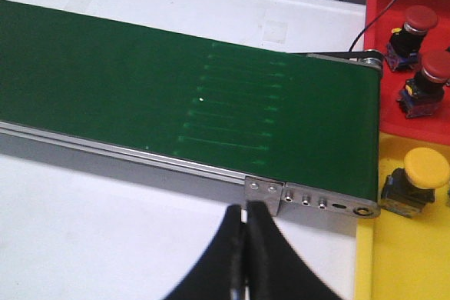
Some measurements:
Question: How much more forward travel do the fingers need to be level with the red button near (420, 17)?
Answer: 0.342 m

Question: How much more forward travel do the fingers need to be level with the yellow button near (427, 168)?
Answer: 0.187 m

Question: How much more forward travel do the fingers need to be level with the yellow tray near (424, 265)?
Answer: 0.185 m

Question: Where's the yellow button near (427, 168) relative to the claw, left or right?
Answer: Right

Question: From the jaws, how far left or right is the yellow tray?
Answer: Right by 0.160 m

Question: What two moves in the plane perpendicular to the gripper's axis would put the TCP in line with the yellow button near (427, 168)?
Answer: Right by 0.148 m and down by 0.070 m

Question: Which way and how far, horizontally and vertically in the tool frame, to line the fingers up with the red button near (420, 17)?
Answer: Right by 0.190 m and up by 0.039 m

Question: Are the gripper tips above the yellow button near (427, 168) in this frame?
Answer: No

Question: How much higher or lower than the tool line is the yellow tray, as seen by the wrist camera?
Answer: Down by 0.167 m

